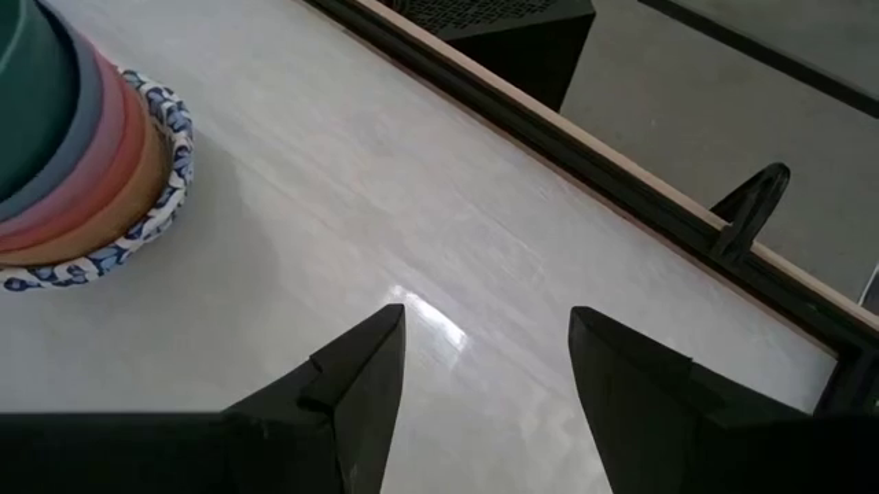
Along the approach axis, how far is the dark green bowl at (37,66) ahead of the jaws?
14.4 cm

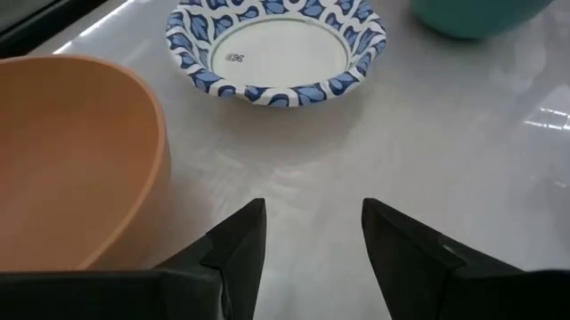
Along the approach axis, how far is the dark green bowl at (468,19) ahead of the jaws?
20.5 cm

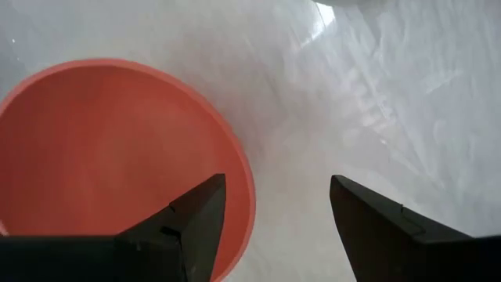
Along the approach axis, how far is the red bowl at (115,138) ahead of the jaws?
8.7 cm

